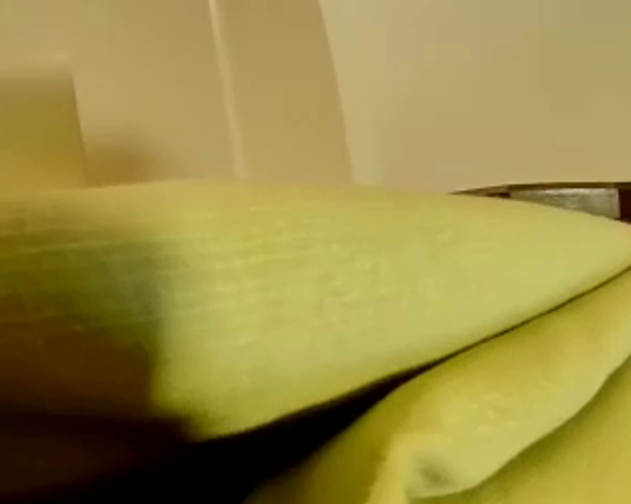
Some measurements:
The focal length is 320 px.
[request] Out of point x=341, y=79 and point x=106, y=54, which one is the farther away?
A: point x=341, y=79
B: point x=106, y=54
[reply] A
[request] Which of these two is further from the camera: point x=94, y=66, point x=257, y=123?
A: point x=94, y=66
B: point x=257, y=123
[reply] B
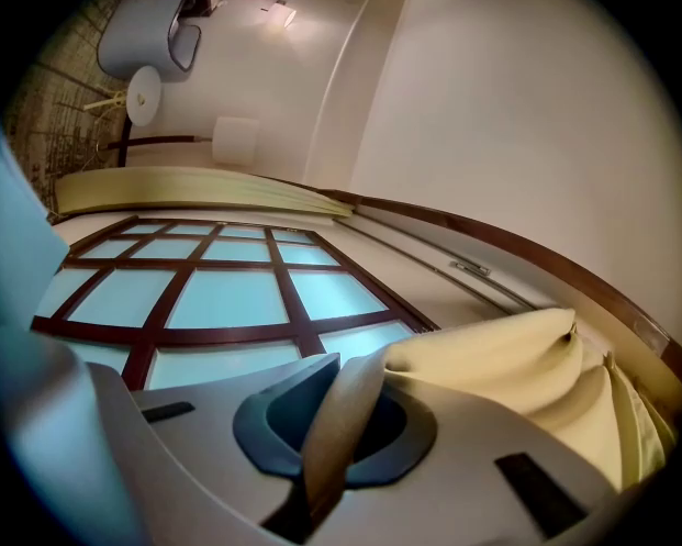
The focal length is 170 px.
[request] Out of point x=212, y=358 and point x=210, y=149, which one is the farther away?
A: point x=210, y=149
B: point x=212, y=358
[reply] A
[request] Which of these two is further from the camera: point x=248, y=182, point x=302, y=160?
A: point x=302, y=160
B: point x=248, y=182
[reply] A
